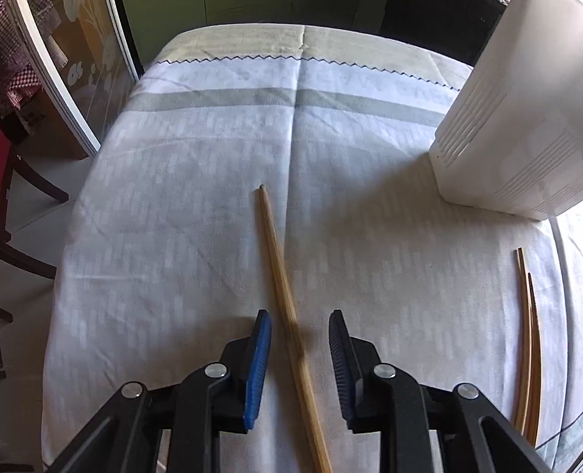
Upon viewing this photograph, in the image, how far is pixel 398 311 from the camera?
13.6cm

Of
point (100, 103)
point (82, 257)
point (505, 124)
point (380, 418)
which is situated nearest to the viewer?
point (380, 418)

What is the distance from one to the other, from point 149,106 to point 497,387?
324 millimetres

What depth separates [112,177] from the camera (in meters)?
0.16

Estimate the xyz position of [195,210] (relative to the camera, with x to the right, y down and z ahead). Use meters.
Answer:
(-0.055, -0.015, 0.152)

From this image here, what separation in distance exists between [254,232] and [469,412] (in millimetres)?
128

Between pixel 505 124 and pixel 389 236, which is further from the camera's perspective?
pixel 389 236

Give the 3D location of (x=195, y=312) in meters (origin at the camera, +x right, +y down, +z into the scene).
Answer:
(-0.049, 0.038, 0.130)

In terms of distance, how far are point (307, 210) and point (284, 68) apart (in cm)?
14.5

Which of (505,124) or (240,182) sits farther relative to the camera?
(240,182)

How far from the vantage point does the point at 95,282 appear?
0.427 feet

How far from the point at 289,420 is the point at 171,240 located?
0.369 feet

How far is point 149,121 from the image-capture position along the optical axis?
0.18 meters

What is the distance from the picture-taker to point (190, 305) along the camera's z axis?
5.15 inches

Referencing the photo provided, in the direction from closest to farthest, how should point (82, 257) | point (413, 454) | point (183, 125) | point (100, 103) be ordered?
1. point (413, 454)
2. point (82, 257)
3. point (183, 125)
4. point (100, 103)

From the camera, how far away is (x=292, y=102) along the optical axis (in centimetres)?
19.1

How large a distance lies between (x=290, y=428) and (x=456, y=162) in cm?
17.4

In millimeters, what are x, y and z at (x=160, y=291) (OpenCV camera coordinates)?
(-69, 28, 132)

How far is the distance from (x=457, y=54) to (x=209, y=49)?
106.4 centimetres

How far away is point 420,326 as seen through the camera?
13.4 centimetres

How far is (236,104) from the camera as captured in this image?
7.38 inches

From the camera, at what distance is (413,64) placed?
0.24m

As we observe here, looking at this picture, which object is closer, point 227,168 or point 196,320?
point 196,320
